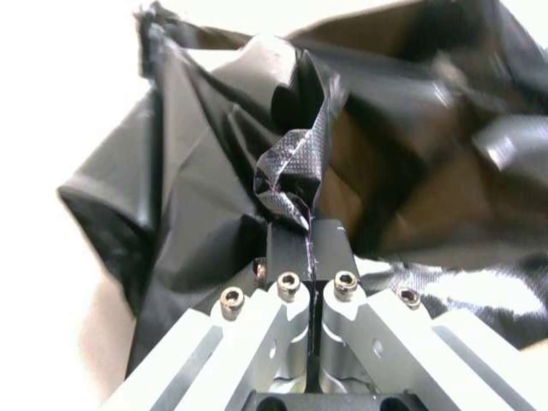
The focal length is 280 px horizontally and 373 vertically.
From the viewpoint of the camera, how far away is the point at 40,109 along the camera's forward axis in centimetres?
23.1

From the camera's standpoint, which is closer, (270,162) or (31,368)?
(270,162)

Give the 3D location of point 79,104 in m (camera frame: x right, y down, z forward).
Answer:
(-0.176, -0.069, 0.248)

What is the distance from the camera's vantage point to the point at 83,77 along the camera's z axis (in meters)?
0.249

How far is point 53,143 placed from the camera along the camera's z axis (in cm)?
23.7

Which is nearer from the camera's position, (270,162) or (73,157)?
(270,162)

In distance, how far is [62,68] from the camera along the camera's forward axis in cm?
23.9

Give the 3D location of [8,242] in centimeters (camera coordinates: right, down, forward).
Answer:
(-21.4, 2.1, 22.0)

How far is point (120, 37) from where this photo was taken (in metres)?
0.267

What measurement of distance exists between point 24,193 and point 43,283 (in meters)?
0.059

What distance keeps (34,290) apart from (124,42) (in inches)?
7.30

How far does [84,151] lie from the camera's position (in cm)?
25.2

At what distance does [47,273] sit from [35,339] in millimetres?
42

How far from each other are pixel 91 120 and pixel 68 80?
0.097 ft

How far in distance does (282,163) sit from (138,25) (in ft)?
0.822

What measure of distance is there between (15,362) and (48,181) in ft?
0.373

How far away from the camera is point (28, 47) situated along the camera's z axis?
0.225m

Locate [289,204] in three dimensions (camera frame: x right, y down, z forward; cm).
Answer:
(0.4, -0.1, 8.7)

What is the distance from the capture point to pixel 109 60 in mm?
262

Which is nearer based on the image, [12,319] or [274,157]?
[274,157]

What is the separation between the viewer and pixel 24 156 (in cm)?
22.5
